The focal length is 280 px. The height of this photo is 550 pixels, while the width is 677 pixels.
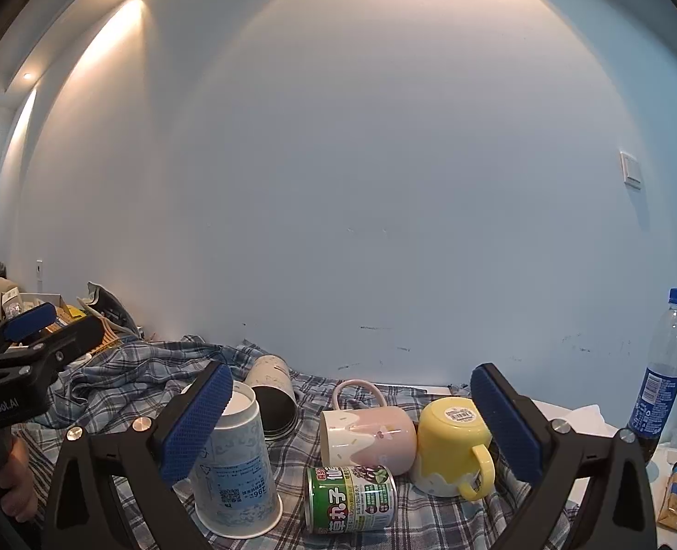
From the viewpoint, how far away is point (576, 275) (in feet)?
1.50

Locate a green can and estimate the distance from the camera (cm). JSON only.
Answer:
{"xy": [350, 500], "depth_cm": 16.9}

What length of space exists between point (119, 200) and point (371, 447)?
858 millimetres

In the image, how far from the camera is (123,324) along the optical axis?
561mm

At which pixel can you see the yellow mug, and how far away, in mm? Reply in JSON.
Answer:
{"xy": [451, 445], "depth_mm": 218}

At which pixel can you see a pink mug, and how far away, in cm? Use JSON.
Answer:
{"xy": [368, 438], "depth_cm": 24.1}

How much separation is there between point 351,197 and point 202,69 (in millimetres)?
576

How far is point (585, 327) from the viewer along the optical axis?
17.95 inches

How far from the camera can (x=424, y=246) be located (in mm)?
509

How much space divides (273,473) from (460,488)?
0.673 ft

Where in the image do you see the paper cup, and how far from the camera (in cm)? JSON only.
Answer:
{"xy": [232, 470], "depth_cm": 15.7}

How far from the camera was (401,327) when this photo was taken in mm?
524

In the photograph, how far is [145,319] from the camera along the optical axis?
0.62 m

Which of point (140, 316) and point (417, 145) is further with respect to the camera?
point (140, 316)

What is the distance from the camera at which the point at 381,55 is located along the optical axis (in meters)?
0.49

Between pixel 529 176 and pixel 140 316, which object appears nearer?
pixel 529 176

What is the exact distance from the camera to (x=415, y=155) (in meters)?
0.50

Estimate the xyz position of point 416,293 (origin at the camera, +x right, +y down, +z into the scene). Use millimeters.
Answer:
(145, 34, 516)

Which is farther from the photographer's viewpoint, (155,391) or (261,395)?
(155,391)

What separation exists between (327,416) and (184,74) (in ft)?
2.92

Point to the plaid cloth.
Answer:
[423, 535]

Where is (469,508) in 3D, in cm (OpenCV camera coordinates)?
(13.2, 23.9, 19.3)
